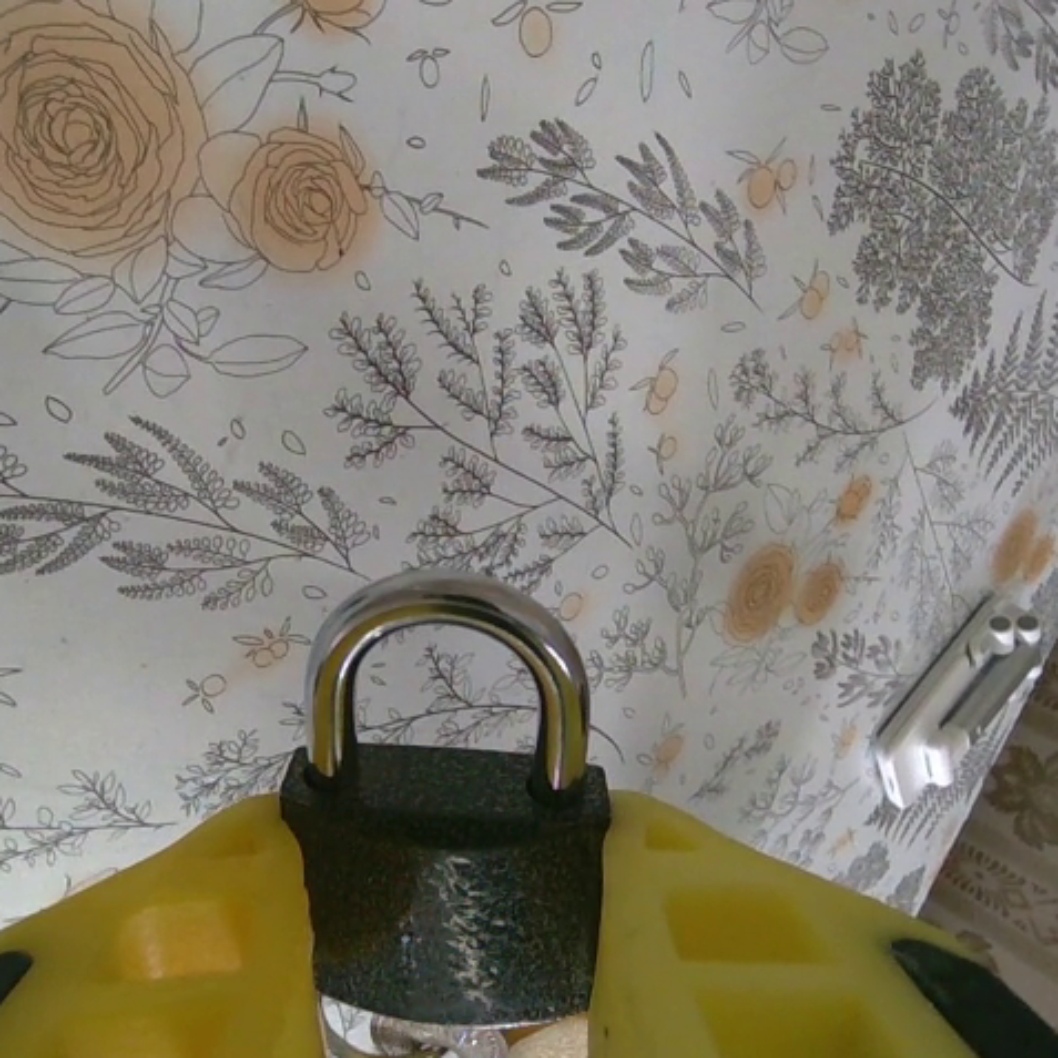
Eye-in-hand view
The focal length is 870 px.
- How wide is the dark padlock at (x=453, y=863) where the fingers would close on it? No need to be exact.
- About 3 cm
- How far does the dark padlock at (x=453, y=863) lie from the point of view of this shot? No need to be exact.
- About 8 cm
